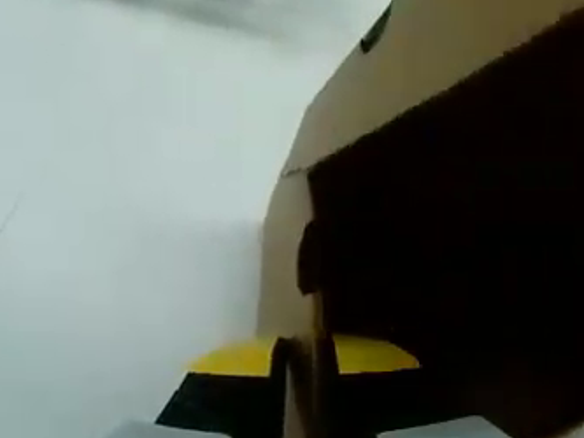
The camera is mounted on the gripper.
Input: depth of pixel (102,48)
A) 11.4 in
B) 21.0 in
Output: A
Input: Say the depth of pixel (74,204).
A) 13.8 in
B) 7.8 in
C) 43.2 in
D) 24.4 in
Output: B
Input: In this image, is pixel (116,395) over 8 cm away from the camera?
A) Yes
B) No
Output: A
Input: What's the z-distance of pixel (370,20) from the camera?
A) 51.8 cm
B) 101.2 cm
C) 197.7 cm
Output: A
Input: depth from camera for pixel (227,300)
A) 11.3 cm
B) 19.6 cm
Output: B
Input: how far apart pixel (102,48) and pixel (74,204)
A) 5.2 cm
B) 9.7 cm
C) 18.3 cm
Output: C
